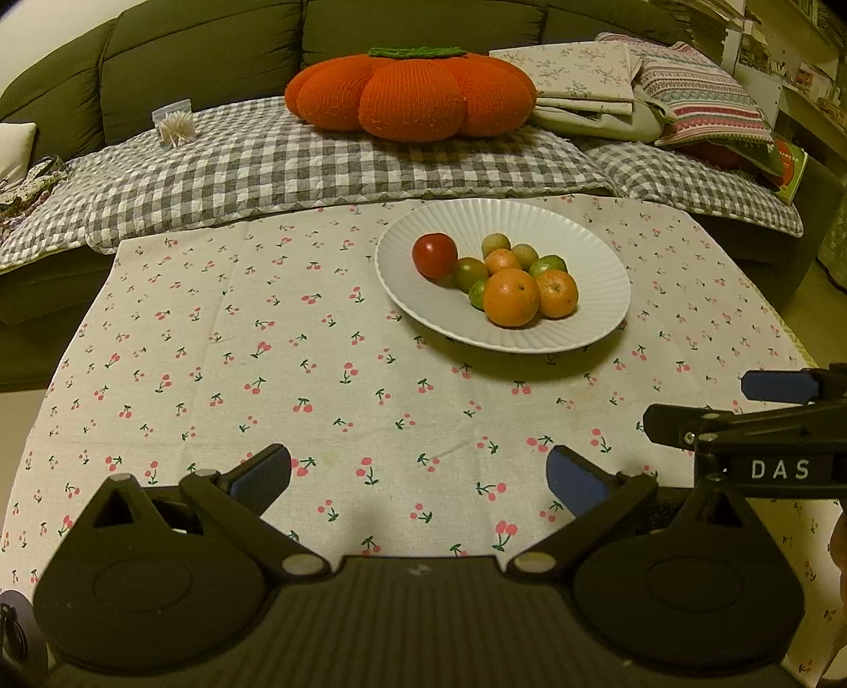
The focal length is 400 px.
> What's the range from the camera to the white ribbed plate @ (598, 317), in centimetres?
Roughly 27.4 cm.
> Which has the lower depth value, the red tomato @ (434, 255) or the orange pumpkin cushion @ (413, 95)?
The red tomato, by the look of it.
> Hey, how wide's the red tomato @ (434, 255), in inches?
Around 1.4 in across.
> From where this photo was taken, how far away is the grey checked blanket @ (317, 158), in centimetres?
Looks like 42.7 cm.
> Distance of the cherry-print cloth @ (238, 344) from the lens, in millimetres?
It's 295 mm away.
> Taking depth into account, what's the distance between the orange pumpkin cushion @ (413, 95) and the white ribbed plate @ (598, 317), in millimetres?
I get 324 mm.
